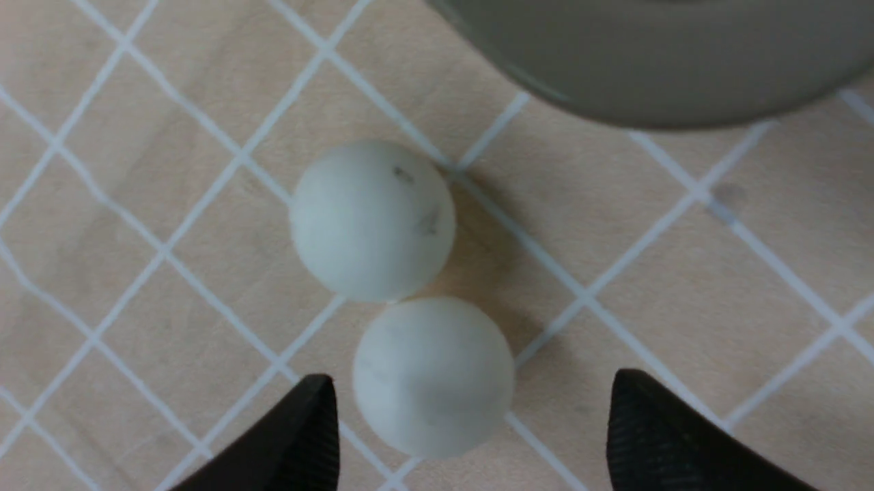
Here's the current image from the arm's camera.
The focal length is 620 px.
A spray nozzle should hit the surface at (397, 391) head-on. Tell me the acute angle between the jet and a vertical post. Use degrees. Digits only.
24
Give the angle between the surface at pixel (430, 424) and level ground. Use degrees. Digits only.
4
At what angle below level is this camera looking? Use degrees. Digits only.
76
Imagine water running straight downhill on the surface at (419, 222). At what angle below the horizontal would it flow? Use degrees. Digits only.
32
